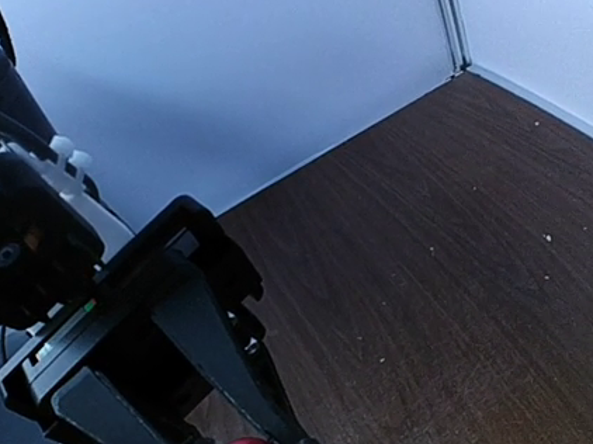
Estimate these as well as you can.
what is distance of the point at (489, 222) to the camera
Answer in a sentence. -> Measured from the camera, the point at (489, 222) is 551 mm away.
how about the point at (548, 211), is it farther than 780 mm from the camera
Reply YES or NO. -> NO
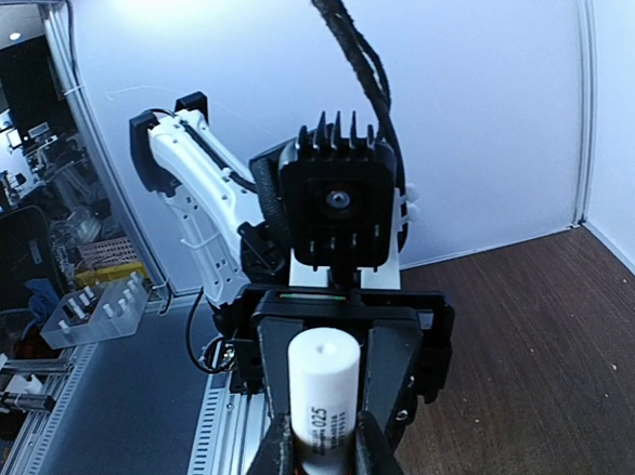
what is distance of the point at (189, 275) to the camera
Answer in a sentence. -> Measured from the camera, the point at (189, 275) is 810 mm away.
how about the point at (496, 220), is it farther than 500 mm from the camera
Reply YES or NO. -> YES
